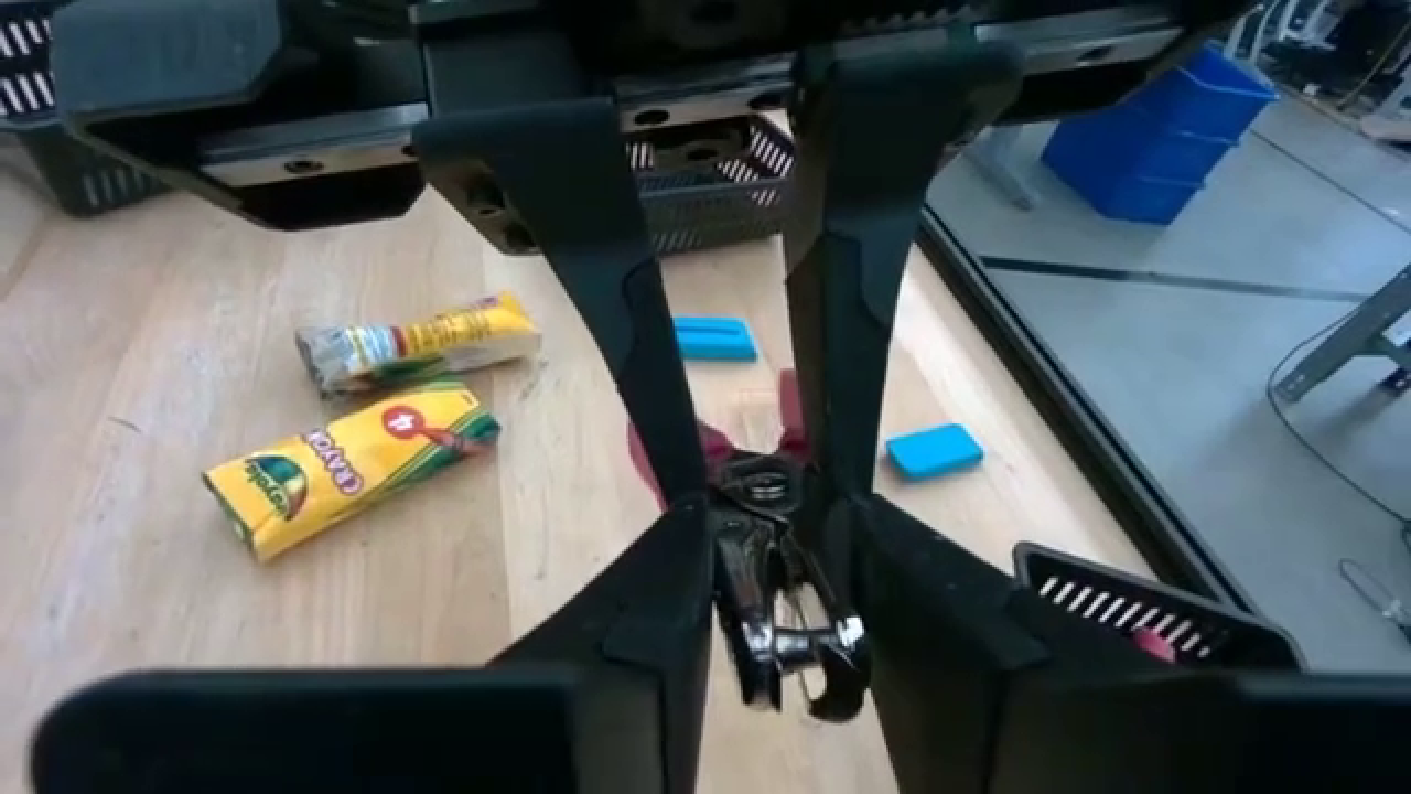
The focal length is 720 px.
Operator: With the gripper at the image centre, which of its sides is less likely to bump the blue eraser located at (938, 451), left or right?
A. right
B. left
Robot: B. left
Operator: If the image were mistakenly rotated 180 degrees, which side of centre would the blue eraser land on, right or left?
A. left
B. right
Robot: A. left
